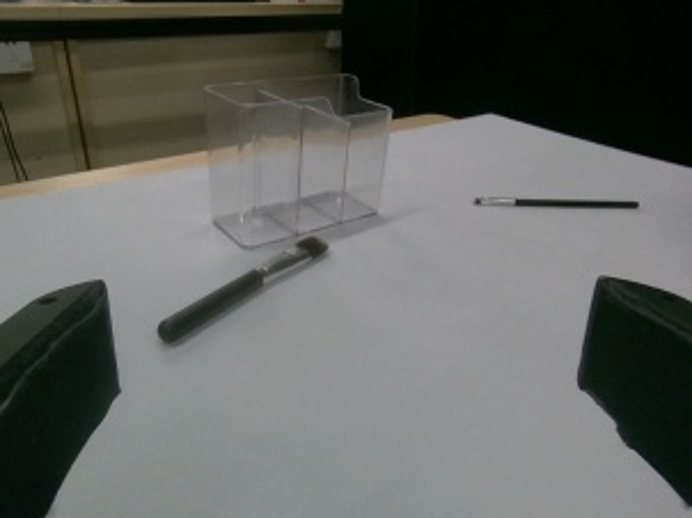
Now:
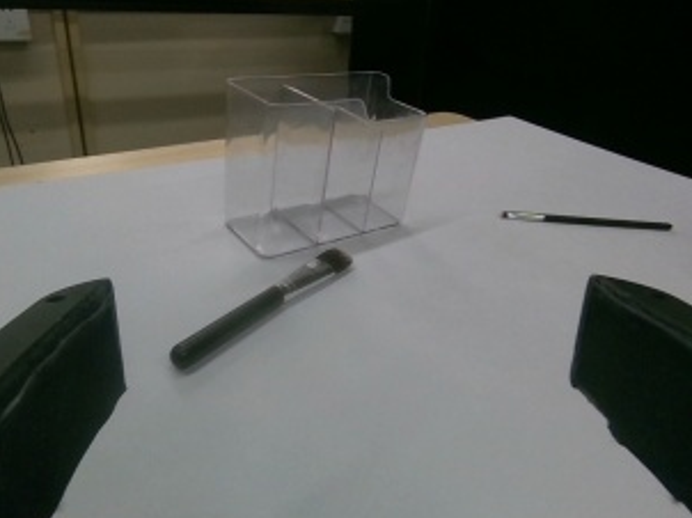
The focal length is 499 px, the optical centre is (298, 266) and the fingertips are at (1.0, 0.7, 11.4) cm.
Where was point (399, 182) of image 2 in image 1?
[372, 174]
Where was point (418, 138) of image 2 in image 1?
[386, 132]
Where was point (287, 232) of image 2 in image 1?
[268, 225]
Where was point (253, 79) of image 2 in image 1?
[229, 85]
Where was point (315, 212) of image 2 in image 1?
[293, 206]
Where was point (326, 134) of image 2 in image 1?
[297, 131]
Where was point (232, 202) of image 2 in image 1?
[217, 201]
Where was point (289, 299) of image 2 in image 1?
[269, 281]
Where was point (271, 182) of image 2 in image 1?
[250, 179]
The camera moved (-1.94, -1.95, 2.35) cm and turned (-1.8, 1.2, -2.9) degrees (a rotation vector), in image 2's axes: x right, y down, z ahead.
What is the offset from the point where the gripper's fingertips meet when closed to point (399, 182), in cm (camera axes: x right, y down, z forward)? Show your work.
Match in image 1: (372, 174)
Lens distortion: small
Corrected for the turn = (372, 174) rotated by (1.8, -1.2, 2.9) degrees = (367, 162)
Parallax in x = 367 - 399 = -32 px
Pixels from centre = 367 - 298 = 69 px
Depth = (focal length * move right - pixels from centre * move ahead) / parallax = (499 * (-1.94) - 69 * 2.35) / (-32) = (-968.06 - 162.15) / (-32) = -1130.21 / (-32) = 35.3 cm
Right of the camera = (x - centre x) * depth / focal length = (399 - 298) * 35.3 / 499 = 7.1 cm
Down from the camera = (y - centre y) * depth / focal length = (182 - 266) * 35.3 / 499 = -5.9 cm
Offset = (right, down, depth) - fingertips = (7.1, -5.9, 35.3) - (1.0, 0.7, 11.4) = (6.1, -6.6, 23.9) cm
If I closed now, would that point be between the fingertips? no
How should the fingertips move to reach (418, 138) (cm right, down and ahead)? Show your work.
Match in image 1: (386, 132)
Lens distortion: small
Corrected for the turn = (386, 132) rotated by (1.8, -1.2, 2.9) degrees = (383, 120)
Parallax in x = 383 - 418 = -35 px
Pixels from centre = 383 - 298 = 85 px
Depth = (focal length * move right - pixels from centre * move ahead) / parallax = (499 * (-1.94) - 85 * 2.35) / (-35) = (-968.06 - 199.75) / (-35) = -1167.81 / (-35) = 33.4 cm
Right of the camera = (x - centre x) * depth / focal length = (418 - 298) * 33.4 / 499 = 8.0 cm
Down from the camera = (y - centre y) * depth / focal length = (138 - 266) * 33.4 / 499 = -8.6 cm
Offset = (right, down, depth) - fingertips = (8.0, -8.6, 33.4) - (1.0, 0.7, 11.4) = (7.0, -9.3, 22.0) cm
If I closed now, would that point be between the fingertips? no
